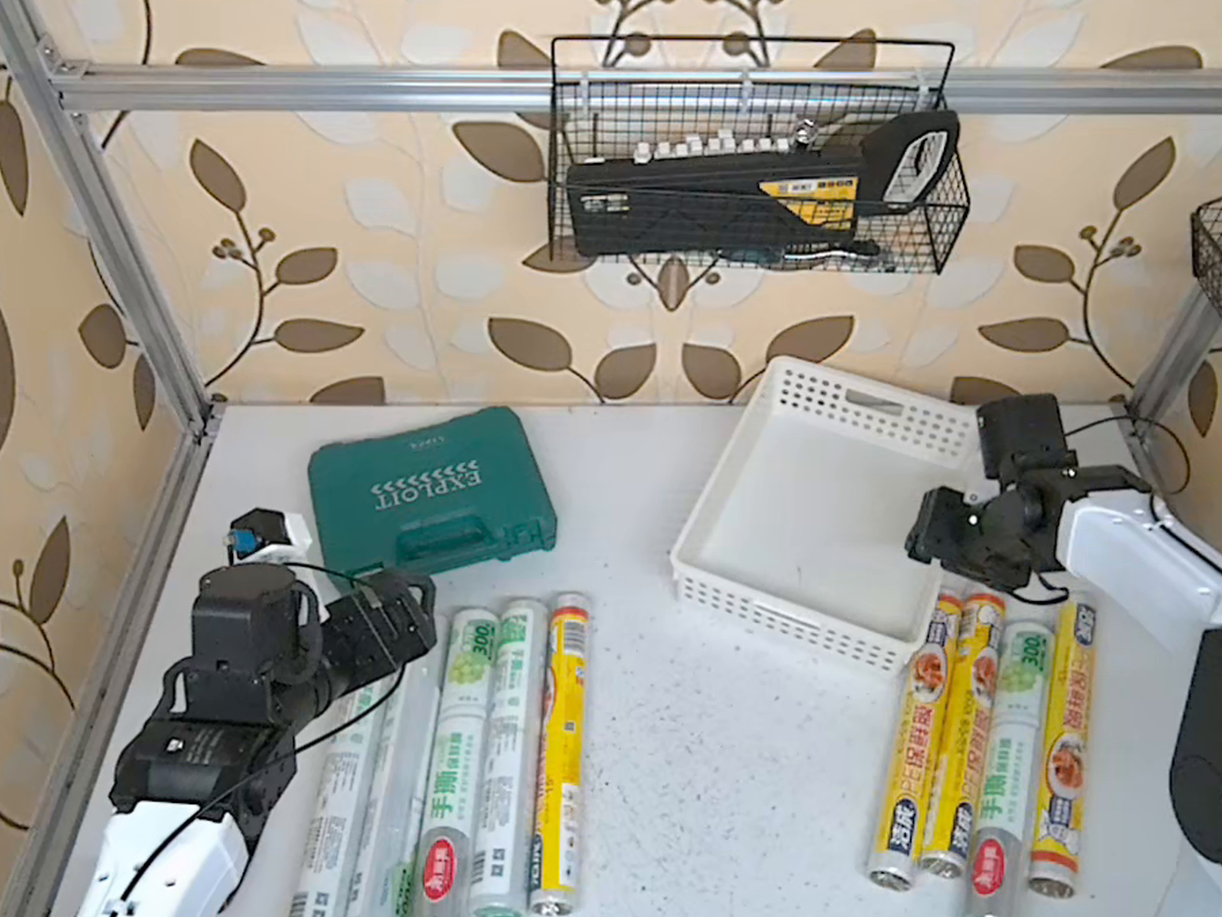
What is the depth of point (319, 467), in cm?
111.9
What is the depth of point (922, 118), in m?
0.835
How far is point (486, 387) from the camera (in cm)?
124.6
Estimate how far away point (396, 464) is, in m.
1.112
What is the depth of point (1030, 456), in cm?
77.2
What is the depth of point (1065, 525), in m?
0.690
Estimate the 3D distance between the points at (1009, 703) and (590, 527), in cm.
45.3
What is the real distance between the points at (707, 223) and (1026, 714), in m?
0.533
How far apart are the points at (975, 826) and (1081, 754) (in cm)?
12.9
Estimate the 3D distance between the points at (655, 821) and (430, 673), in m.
0.253
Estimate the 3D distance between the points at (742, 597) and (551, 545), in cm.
22.5
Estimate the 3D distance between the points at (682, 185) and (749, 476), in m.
0.415
